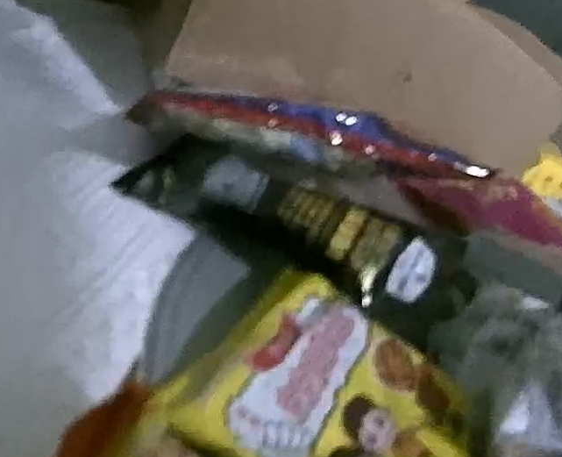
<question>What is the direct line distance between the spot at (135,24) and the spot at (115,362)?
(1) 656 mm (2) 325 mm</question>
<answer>(2) 325 mm</answer>
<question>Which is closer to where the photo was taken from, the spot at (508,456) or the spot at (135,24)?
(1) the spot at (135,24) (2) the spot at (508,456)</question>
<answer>(2) the spot at (508,456)</answer>
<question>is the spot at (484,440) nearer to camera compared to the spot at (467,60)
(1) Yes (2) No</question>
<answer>(1) Yes</answer>
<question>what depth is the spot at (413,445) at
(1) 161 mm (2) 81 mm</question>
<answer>(1) 161 mm</answer>
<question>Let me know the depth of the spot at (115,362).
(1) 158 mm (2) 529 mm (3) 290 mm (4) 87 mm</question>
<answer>(1) 158 mm</answer>
